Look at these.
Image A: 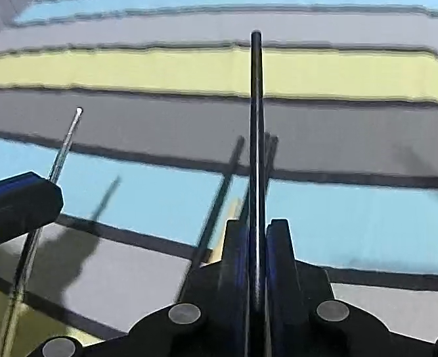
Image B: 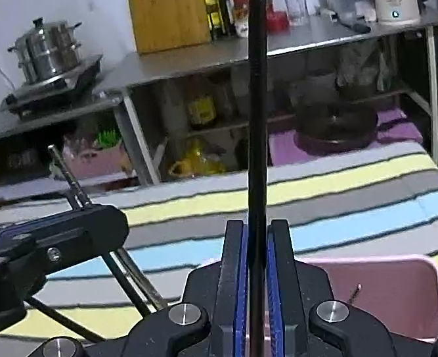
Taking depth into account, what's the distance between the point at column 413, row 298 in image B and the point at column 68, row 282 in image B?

Around 415 mm, point to point.

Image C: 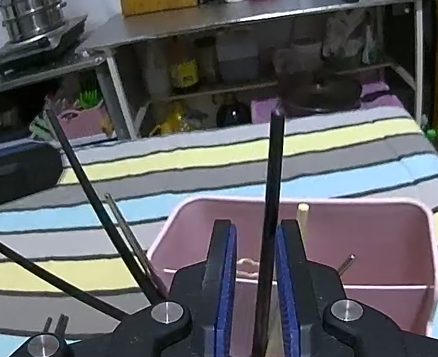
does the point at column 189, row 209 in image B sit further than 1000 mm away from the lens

No.

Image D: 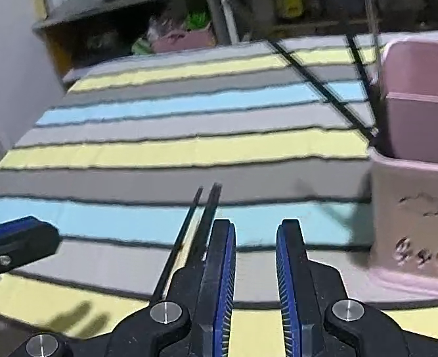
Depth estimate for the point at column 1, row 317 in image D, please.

Around 314 mm.

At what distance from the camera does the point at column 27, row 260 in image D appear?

About 194 mm.

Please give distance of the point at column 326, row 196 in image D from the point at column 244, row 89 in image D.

~227 mm

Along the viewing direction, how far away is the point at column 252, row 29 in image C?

It's about 1478 mm away.

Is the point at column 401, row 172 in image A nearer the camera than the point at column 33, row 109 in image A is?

Yes.

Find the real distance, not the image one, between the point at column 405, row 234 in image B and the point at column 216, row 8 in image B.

Looks like 1279 mm.

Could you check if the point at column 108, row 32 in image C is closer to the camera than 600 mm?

No.

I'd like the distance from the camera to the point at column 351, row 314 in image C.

I'd say 78 mm.

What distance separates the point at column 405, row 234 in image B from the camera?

Roughly 409 mm from the viewpoint.

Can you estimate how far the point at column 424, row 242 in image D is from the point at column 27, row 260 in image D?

About 225 mm.

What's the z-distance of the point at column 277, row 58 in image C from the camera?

About 1497 mm.

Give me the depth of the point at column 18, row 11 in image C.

It's 1214 mm away.

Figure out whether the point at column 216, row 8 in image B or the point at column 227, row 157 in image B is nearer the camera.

The point at column 216, row 8 in image B is closer to the camera.

